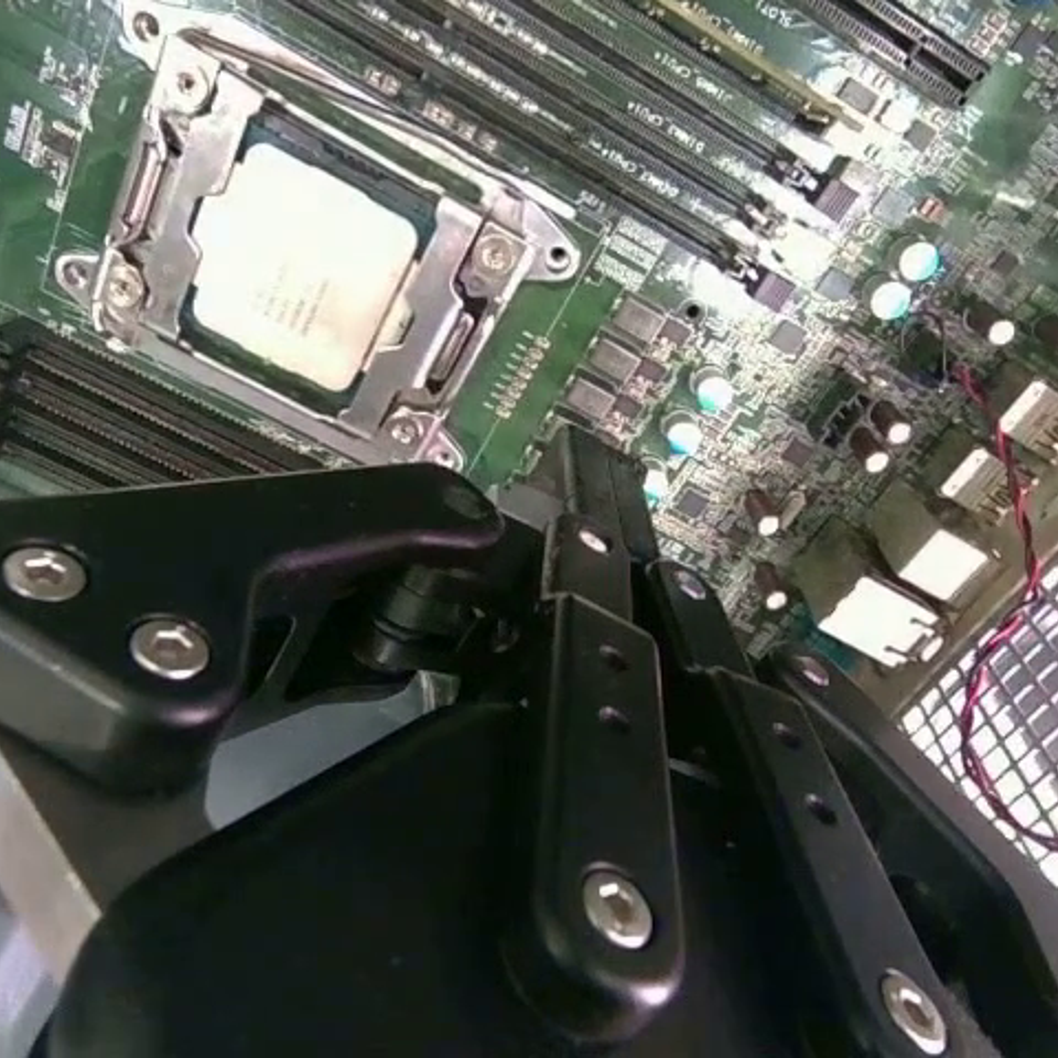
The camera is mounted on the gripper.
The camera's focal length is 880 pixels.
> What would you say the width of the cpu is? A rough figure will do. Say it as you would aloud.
Four centimetres.
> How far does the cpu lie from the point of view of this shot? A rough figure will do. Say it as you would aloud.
Nineteen centimetres.
